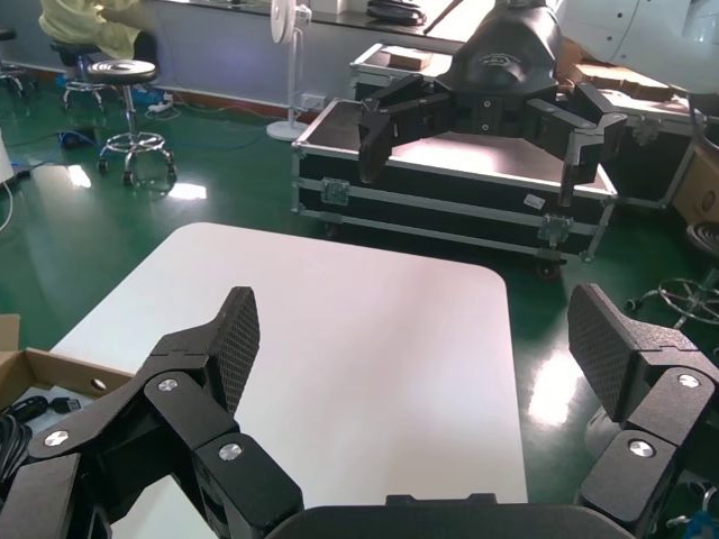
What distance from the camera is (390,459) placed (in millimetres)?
519

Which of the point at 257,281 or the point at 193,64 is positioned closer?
the point at 257,281

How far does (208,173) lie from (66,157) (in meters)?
0.85

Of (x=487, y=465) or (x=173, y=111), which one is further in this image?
(x=173, y=111)

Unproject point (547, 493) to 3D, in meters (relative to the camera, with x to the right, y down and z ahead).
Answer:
(0.530, 0.632, 1.339)

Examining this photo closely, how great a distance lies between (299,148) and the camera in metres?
1.95

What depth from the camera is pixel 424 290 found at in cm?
76.4

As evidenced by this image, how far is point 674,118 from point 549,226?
48.64 inches

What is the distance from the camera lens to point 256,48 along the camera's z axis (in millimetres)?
3473

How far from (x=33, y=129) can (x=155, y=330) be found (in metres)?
3.30

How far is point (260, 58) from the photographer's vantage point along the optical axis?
350.7 cm

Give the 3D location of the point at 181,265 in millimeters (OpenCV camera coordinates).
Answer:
(-281, -6, 788)

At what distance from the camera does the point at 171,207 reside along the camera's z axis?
253.1 centimetres

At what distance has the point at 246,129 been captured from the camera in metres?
3.49

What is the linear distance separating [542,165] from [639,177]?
1.13 m

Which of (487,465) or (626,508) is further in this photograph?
(487,465)

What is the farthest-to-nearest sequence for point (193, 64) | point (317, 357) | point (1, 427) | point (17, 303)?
point (193, 64)
point (17, 303)
point (317, 357)
point (1, 427)

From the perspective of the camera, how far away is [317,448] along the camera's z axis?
52.6cm

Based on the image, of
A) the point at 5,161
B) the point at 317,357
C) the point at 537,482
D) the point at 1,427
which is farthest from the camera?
the point at 5,161

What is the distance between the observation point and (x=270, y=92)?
11.904 feet

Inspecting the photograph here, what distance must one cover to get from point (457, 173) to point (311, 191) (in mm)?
616

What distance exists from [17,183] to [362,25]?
2.16 metres

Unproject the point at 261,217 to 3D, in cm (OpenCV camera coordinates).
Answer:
(-49.2, -26.3, 249.5)
